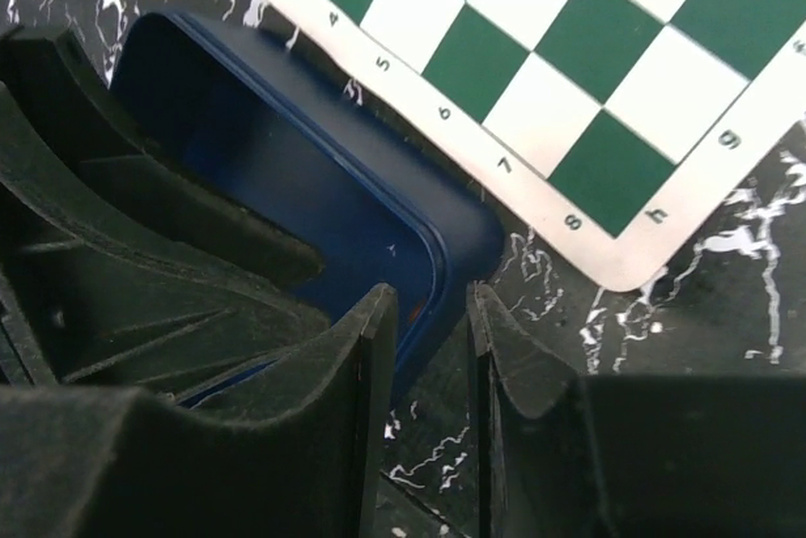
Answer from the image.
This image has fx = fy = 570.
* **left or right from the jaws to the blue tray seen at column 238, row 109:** Left.
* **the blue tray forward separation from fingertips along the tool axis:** 16.0 centimetres.
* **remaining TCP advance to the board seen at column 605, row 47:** 11.1 centimetres.
